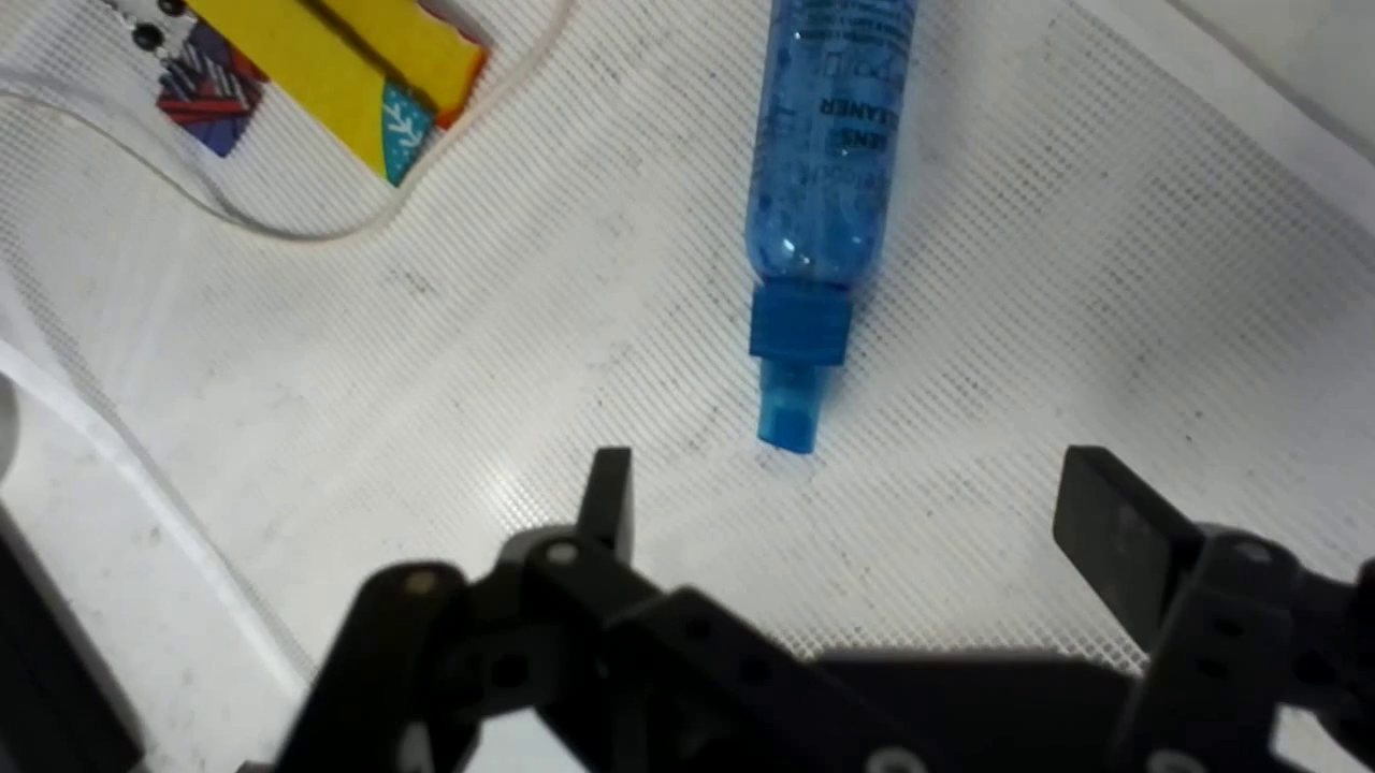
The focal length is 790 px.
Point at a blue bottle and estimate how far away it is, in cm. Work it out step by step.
Position in the image: (830, 183)
Edge pixels: (748, 213), (883, 230)
Size in the image = √((883 - 748)² + (230 - 213)²) = 136 px
Physical size ≈ 3.1 cm
Depth = focal length × physical size / size in the image = 790 × 3.1 / 136 = 18.0 cm
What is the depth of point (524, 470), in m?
0.22
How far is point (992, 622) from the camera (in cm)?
18.9
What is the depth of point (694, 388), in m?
0.21
